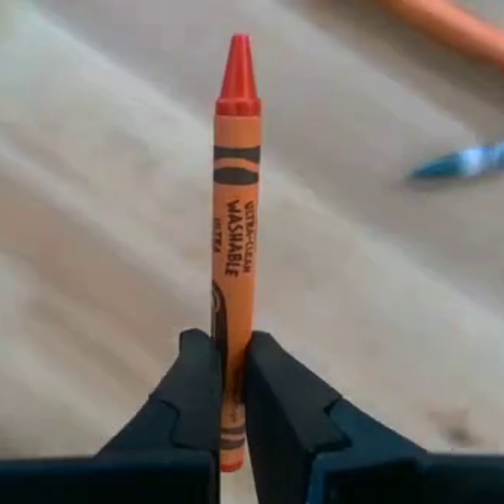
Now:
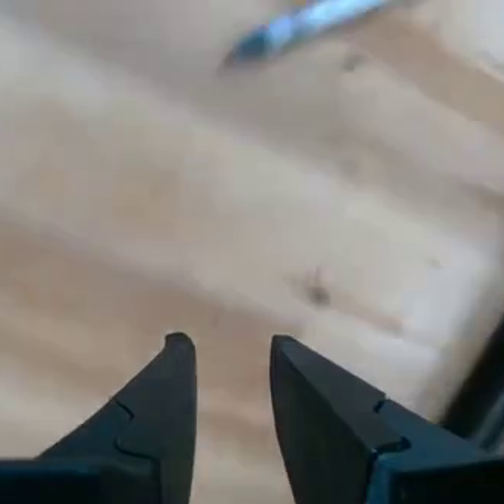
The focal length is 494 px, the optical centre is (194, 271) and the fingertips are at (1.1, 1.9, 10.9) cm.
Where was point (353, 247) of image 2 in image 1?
out of view
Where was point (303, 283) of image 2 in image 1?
[446, 422]
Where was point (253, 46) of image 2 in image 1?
[446, 168]
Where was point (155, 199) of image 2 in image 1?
[308, 307]
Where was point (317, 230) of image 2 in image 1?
[474, 368]
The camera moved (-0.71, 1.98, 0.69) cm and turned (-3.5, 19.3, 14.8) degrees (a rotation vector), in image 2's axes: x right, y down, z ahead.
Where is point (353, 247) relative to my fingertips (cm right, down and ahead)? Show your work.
Match in image 1: out of view, so can't triangulate
Depth by eye ≈ 19.8 cm
Right of the camera = (x - centre x) × depth / focal length = (353 - 194) × 19.8 / 494 = 6.4 cm
Down from the camera = (y - centre y) × depth / focal length = (247 - 271) × 19.8 / 494 = -1.0 cm
Offset = (right, down, depth) - fingertips = (6.4, -1.0, 19.8) - (1.1, 1.9, 10.9) = (5.3, -2.9, 8.9) cm
Between the fingers? no
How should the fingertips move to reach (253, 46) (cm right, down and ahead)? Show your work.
Match in image 1: (446, 168)
Lens distortion: small
Without the rotation = (446, 168) rotated by (3.5, -19.3, -14.8) degrees = (231, 111)
Shift in y = 111 - 46 = 65 px
Pixels from centre = 111 - 271 = -160 px
Depth = (focal length × move down - pixels from centre × move ahead) / shift = (494 × 1.98 - (-160) × 0.69) / 65 = (978.12 - (-110.4)) / 65 = 1088.52 / 65 = 16.7 cm
Right of the camera = (x - centre x) × depth / focal length = (253 - 194) × 16.7 / 494 = 2.0 cm
Down from the camera = (y - centre y) × depth / focal length = (46 - 271) × 16.7 / 494 = -7.6 cm
Offset = (right, down, depth) - fingertips = (2.0, -7.6, 16.7) - (1.1, 1.9, 10.9) = (0.9, -9.5, 5.8) cm
Between the fingers? no
